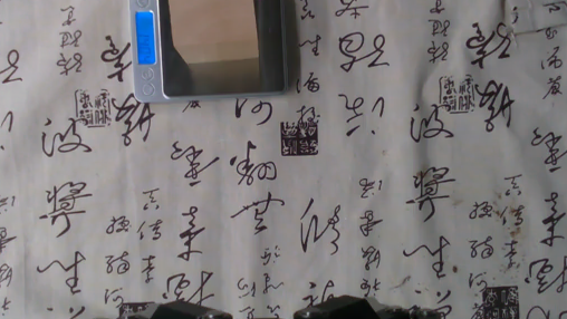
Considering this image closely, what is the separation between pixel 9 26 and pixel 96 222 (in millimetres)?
174

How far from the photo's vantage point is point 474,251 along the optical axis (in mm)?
422

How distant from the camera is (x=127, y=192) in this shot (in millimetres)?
410

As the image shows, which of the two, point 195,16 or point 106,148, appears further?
point 106,148

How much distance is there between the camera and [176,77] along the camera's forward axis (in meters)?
0.399

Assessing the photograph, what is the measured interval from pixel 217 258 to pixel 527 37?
1.029 ft

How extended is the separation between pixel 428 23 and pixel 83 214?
32.3 centimetres

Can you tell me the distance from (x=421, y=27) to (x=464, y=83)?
5.8 cm

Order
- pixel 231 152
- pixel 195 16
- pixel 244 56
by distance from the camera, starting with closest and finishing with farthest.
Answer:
pixel 195 16 → pixel 244 56 → pixel 231 152

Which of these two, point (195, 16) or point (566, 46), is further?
point (566, 46)

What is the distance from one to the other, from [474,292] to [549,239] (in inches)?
3.00

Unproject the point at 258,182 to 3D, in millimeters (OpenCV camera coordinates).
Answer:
(-21, 19, 414)

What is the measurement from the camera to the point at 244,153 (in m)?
0.414

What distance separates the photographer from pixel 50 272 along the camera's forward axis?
0.407 metres

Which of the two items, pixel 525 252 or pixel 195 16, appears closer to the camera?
pixel 195 16

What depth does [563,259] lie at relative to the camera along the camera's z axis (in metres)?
0.424

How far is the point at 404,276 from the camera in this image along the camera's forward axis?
1.376ft

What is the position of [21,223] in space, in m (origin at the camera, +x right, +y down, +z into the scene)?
(-0.212, 0.052, 0.406)

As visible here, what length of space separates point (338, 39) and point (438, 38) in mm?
82

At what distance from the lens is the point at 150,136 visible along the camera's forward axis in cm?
41.0

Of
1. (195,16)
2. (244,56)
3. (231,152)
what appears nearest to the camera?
(195,16)

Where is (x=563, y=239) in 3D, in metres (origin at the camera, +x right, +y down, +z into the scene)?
(0.231, 0.066, 0.424)

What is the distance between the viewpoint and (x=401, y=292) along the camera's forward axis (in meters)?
0.419
